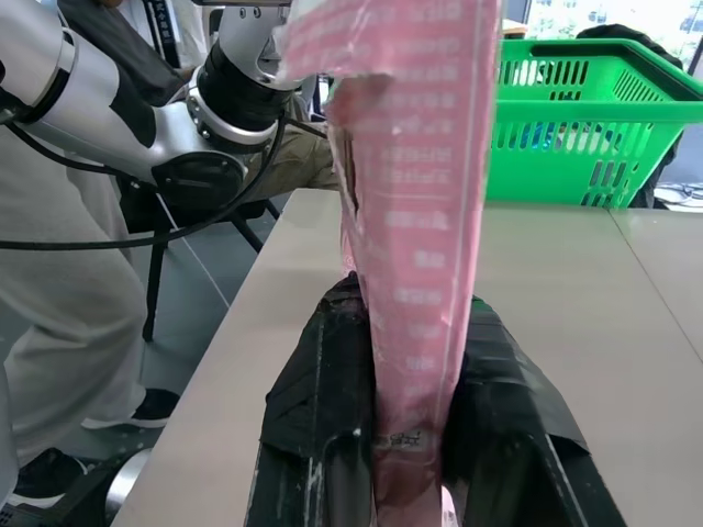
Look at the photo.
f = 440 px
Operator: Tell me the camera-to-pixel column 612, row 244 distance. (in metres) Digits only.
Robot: 0.442
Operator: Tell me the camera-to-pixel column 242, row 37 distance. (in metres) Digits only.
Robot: 0.262
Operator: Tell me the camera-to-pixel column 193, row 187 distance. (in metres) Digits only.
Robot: 0.329
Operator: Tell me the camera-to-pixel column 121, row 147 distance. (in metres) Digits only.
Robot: 0.295
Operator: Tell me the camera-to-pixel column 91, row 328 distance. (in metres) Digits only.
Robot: 0.790
